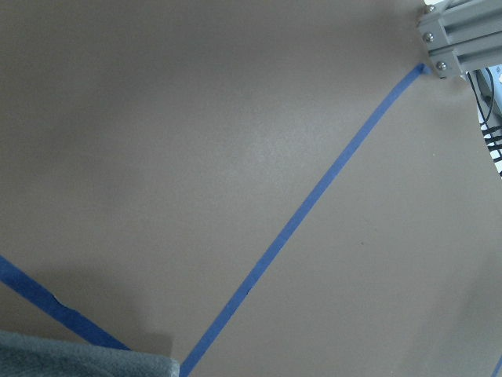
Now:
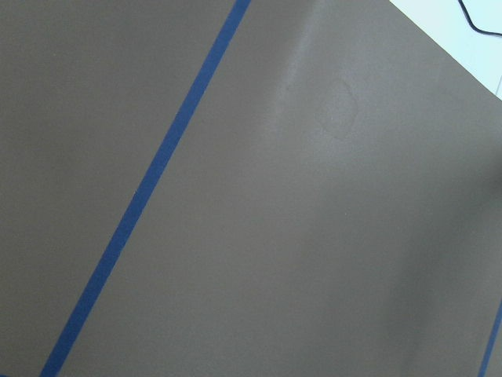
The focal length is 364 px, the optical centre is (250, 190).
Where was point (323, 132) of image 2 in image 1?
out of view
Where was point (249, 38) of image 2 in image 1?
out of view
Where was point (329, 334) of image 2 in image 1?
[41, 36]
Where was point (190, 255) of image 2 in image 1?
out of view
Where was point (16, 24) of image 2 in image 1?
out of view
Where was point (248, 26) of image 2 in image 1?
out of view
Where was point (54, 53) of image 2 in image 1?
out of view
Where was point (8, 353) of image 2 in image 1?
out of view
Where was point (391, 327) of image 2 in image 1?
[155, 94]
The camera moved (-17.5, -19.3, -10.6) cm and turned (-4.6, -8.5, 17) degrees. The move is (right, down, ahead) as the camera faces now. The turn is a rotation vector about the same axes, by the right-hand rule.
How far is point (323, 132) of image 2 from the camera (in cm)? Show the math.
Match in image 1: out of view, so can't triangulate
Estimated depth ≈ 31.1 cm
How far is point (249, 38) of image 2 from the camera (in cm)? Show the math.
Match in image 1: out of view, so can't triangulate
Estimated depth ≈ 28.4 cm
